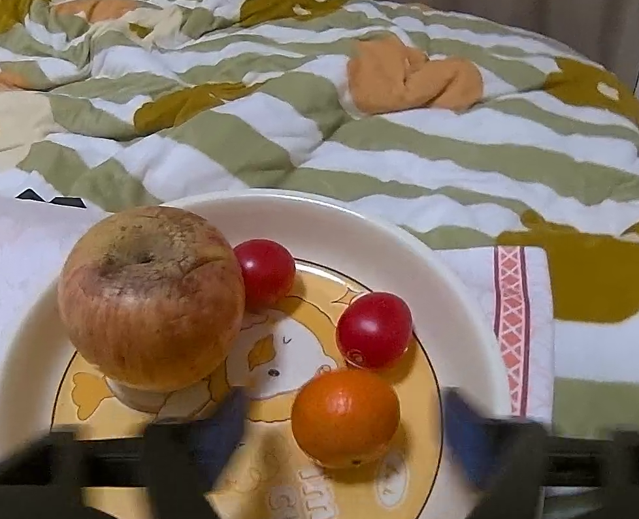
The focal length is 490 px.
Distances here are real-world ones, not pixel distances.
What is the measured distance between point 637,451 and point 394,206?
0.43 m

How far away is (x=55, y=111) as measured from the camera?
0.68 m

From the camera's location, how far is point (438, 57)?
82.1 centimetres

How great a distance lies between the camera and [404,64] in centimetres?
72.0

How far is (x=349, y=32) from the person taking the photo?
0.86 meters

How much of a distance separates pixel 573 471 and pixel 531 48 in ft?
3.20

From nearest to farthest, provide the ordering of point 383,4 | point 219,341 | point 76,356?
point 219,341, point 76,356, point 383,4

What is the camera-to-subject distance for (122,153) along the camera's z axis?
1.819 ft

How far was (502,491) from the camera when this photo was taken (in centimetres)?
6.6

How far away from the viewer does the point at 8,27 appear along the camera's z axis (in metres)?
0.84

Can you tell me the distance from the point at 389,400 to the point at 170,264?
0.276ft

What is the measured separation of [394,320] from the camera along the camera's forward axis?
0.19m

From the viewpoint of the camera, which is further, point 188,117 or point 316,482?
point 188,117

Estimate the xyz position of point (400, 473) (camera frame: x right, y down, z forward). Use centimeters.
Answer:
(2.9, 7.9, 16.6)

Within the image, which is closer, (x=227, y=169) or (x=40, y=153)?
(x=227, y=169)

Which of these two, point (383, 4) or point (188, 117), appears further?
point (383, 4)

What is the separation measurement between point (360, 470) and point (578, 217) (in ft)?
1.59

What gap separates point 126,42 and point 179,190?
19.41 inches

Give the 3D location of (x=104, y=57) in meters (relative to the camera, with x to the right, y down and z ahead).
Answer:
(-0.410, -0.388, 0.810)

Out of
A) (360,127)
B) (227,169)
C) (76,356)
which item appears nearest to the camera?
(76,356)

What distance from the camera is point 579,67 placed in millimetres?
796

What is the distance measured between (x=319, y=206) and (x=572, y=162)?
508 millimetres

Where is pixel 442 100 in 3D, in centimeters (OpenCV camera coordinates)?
(18.3, -24.4, 69.9)
